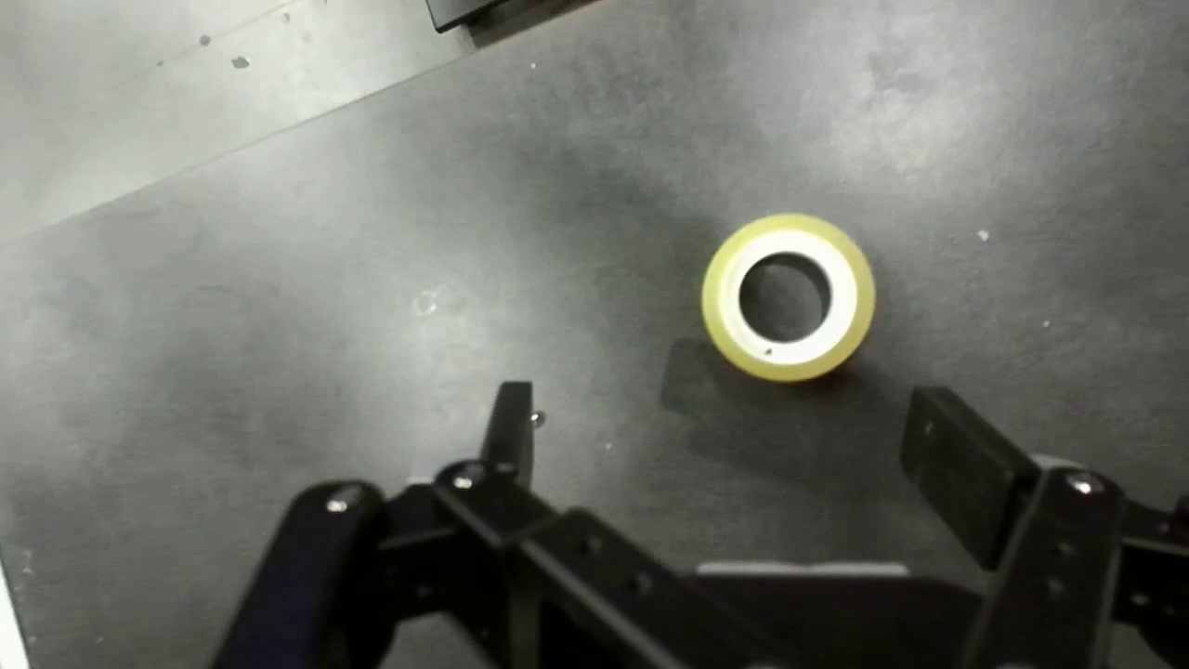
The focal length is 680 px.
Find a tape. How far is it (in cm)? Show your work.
Position in the image: (799, 235)
Edges: (702, 298), (874, 298)
Size in the image = 874 - 702 = 172 px
True size: about 4.6 cm
Depth = focal length * true size / size in the image = 680 * 4.6 / 172 = 18.2 cm
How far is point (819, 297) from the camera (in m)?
0.198
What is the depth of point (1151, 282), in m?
0.178
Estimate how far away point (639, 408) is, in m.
0.212
